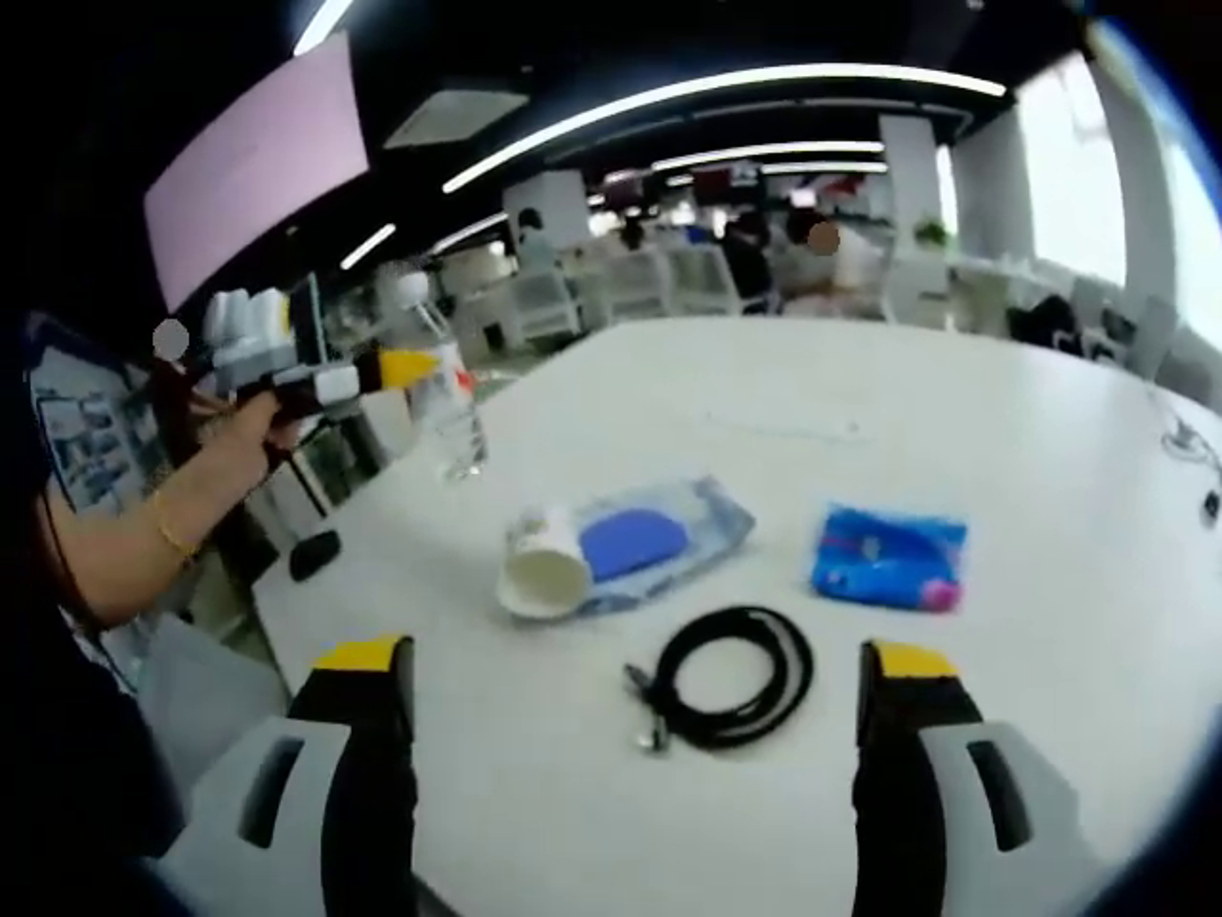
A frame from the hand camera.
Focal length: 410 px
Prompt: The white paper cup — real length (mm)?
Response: Approximately 89 millimetres.

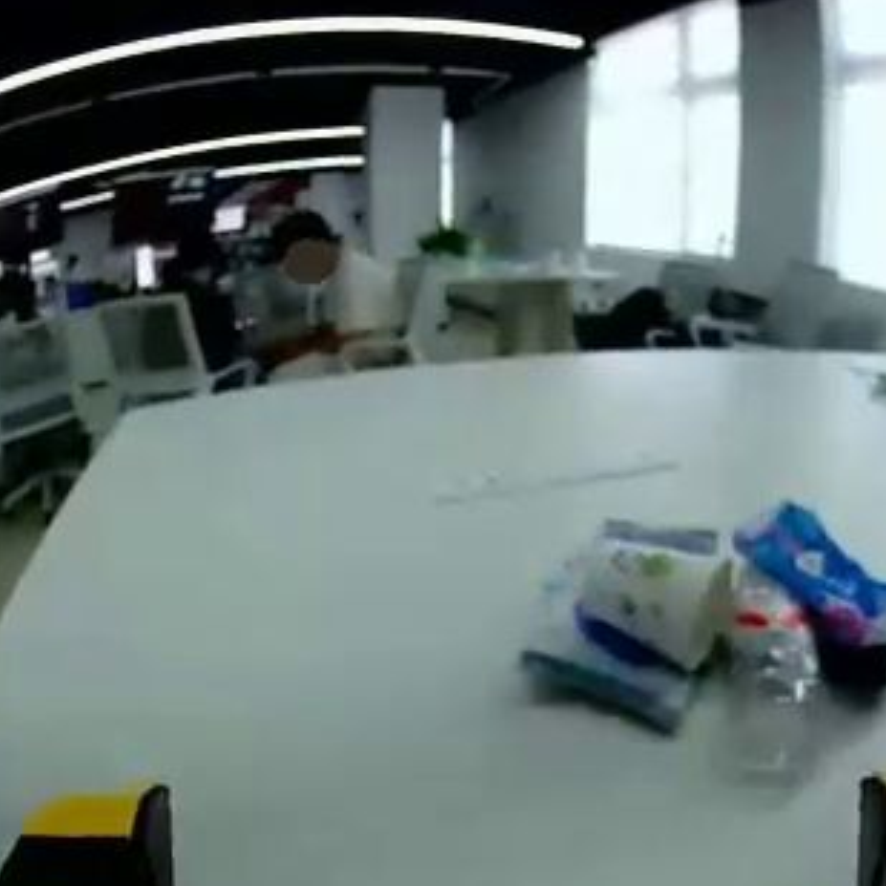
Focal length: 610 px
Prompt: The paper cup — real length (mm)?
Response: Approximately 94 millimetres.

